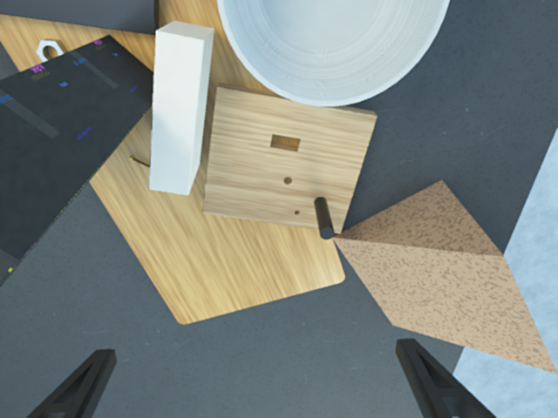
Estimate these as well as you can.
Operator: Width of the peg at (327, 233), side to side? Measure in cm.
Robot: roughly 1.3 cm
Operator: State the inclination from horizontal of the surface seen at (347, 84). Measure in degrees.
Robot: roughly 79 degrees
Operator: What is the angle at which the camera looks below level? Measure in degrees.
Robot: roughly 60 degrees
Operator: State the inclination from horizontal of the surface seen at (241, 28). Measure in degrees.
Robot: roughly 76 degrees
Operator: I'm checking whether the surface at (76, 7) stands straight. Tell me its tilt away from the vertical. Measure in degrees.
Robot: roughly 90 degrees
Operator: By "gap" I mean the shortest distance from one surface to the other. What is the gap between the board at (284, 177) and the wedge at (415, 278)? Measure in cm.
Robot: roughly 0.9 cm
